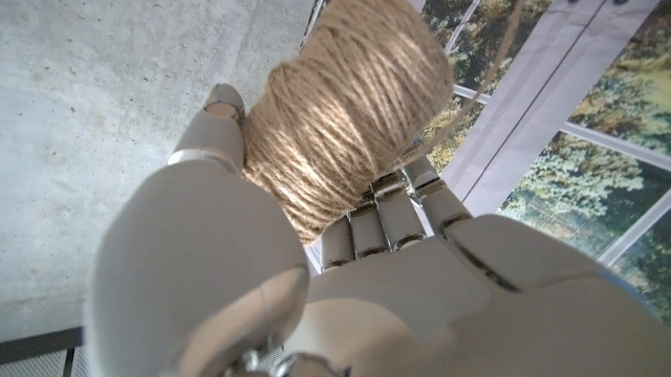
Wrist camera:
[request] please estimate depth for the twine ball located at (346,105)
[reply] Roughly 0.09 metres.
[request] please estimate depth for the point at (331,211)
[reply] Roughly 0.10 metres.
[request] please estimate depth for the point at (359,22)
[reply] Roughly 0.08 metres.
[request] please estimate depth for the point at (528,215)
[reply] Roughly 0.33 metres.
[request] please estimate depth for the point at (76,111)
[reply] Roughly 0.64 metres.
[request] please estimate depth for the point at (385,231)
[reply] Roughly 0.11 metres.
